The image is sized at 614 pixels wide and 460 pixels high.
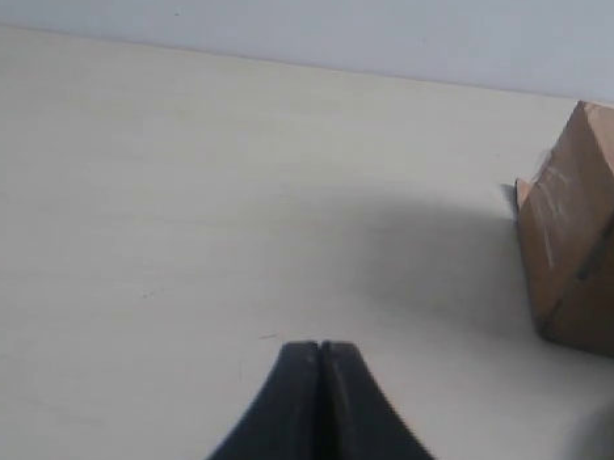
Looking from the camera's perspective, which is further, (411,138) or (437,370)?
(411,138)

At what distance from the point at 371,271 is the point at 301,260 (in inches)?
1.85

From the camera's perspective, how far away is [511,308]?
416 mm

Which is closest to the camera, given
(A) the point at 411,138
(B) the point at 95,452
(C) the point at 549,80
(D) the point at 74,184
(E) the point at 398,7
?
(B) the point at 95,452

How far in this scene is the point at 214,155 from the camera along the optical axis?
509 mm

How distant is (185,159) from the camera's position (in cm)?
49.8

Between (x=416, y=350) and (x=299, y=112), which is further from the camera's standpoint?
(x=299, y=112)

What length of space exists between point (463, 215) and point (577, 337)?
0.138 metres

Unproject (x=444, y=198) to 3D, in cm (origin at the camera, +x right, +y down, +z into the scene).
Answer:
(10.9, -2.5, 50.9)

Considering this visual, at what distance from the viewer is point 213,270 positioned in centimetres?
40.1

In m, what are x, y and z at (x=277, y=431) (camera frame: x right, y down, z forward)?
(-0.004, 0.026, 0.084)

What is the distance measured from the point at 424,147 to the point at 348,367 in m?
0.490

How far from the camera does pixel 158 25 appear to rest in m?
0.653

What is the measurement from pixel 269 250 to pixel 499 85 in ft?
1.363

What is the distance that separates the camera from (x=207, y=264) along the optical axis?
15.92 inches

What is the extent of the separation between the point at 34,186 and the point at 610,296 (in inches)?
14.50

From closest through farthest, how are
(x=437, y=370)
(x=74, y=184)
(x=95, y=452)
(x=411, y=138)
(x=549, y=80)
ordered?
(x=95, y=452) → (x=437, y=370) → (x=74, y=184) → (x=411, y=138) → (x=549, y=80)

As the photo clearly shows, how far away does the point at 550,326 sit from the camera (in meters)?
0.388

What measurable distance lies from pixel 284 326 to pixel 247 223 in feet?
0.324

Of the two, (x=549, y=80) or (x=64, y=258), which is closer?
(x=64, y=258)

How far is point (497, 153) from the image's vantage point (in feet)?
1.918

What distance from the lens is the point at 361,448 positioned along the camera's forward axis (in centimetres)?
8.1

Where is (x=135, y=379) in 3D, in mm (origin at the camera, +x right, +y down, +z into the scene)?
(-86, 75, 329)
